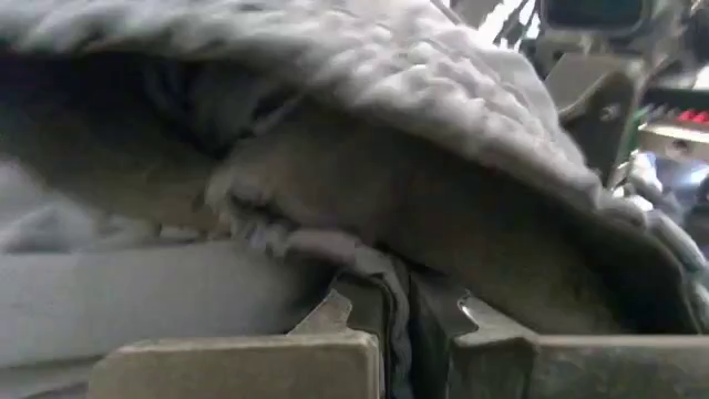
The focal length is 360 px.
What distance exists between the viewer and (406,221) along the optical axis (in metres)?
0.100

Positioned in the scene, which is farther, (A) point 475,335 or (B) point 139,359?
(A) point 475,335

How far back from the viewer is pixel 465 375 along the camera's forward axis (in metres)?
0.052

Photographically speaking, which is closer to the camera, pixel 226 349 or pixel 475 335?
pixel 226 349

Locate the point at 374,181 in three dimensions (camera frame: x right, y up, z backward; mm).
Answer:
(5, 6, -96)

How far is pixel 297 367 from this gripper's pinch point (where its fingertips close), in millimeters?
76

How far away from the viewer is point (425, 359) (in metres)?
0.071

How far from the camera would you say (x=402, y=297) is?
0.083 meters

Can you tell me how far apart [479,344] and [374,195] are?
0.054 metres

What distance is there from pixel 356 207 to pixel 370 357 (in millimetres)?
64

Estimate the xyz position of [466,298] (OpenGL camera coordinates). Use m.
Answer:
(0.022, -0.019, -0.072)

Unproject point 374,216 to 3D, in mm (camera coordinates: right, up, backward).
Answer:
(5, -4, -98)

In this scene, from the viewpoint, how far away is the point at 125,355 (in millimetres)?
35

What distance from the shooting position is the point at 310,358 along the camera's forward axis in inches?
1.39

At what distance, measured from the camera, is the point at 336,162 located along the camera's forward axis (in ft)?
0.321

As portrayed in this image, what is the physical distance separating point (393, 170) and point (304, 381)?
6.7 cm

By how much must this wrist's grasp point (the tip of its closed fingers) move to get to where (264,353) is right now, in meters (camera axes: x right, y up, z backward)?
(-0.019, 0.004, 0.074)

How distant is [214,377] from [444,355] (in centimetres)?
3.8

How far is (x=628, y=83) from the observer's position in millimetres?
149

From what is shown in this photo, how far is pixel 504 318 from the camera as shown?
0.210 feet

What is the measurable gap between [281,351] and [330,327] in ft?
0.089
